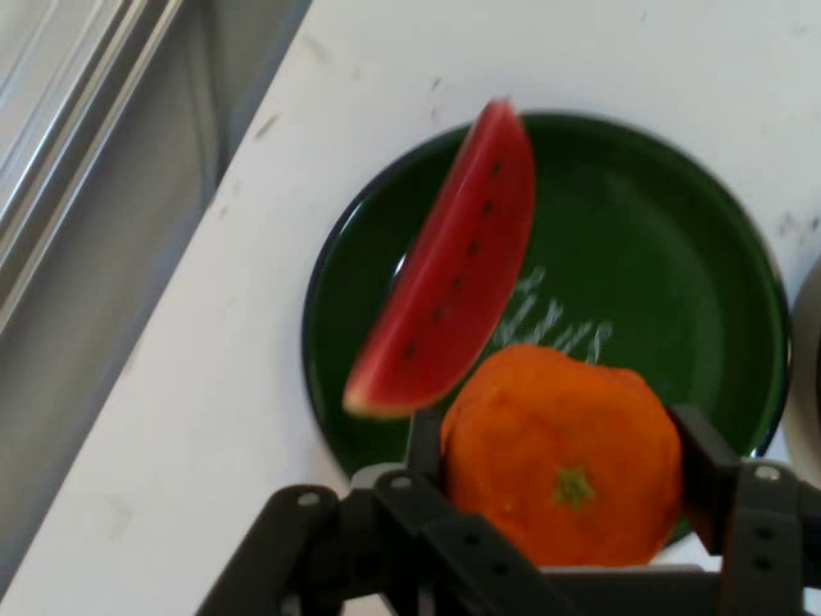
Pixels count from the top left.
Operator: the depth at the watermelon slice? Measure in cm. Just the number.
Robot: 34.5
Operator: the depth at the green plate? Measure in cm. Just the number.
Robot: 38.0
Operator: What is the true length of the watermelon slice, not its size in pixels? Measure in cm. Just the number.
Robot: 13.8
